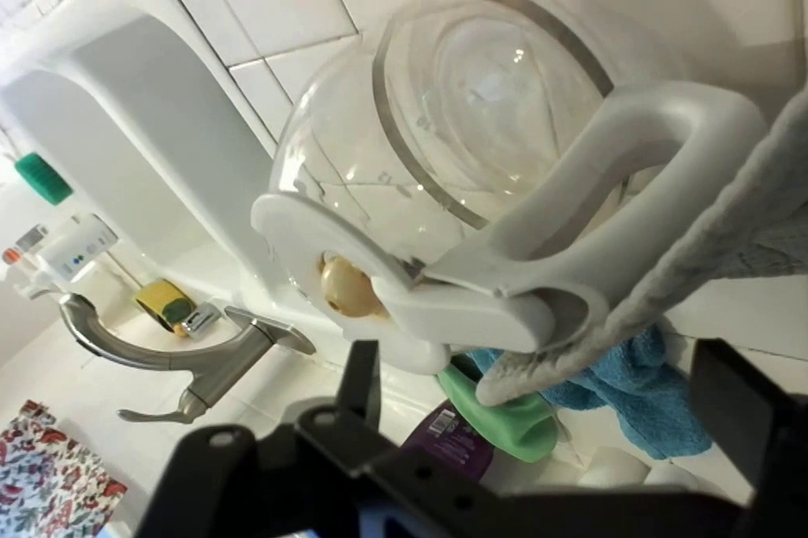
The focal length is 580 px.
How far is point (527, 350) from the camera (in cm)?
18.2
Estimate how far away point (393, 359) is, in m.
0.263
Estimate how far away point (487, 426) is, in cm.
52.4
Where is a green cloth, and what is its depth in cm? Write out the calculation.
Location: (504, 417)
Edges: (435, 380), (557, 441)
Size in pixels = √((557 - 435)² + (441 - 380)²) = 136 px
Real size ≈ 12.9 cm
Depth = focal length · real size / size in pixels = 580 · 12.9 / 136 = 55.0 cm
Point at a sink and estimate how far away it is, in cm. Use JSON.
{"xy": [159, 134], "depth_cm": 79.4}
